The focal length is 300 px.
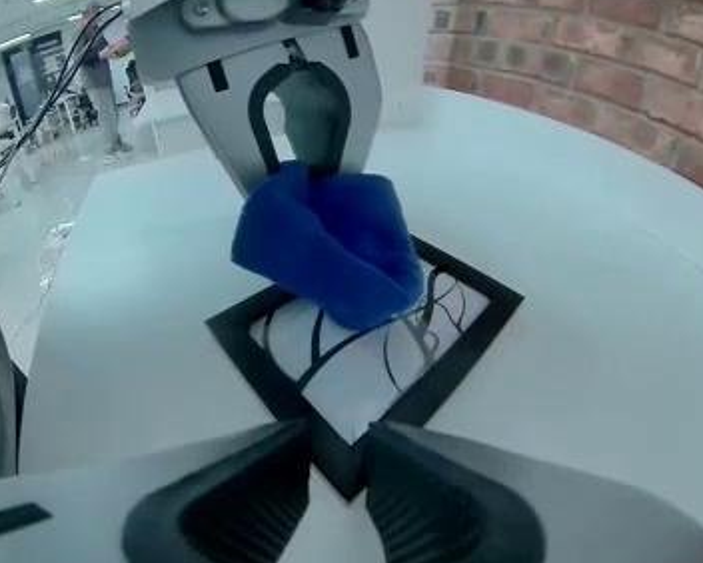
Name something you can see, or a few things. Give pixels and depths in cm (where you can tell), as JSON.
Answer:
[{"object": "brick wall", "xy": [664, 8]}, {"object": "cloth", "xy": [326, 246], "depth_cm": 11.7}]

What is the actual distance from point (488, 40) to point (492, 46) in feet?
0.05

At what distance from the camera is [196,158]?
37.0 cm

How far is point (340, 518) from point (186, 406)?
8.2 cm

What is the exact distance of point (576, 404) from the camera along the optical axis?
127 mm

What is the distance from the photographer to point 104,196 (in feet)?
0.94

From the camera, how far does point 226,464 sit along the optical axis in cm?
6.7

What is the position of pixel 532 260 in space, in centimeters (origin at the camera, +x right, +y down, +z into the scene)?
(14.3, -1.6, 21.8)

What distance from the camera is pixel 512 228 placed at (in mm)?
254

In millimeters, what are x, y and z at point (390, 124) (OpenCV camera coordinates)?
(76, -303, 539)

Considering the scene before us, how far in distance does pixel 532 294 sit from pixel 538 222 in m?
0.12

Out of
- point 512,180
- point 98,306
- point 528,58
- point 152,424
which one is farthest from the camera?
point 528,58

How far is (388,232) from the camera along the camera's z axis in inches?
5.53

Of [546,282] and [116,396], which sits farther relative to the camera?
[546,282]

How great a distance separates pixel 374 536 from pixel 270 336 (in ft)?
0.33

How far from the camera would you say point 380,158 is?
378 mm

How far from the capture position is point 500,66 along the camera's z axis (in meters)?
0.44

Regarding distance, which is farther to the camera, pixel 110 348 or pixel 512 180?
pixel 512 180
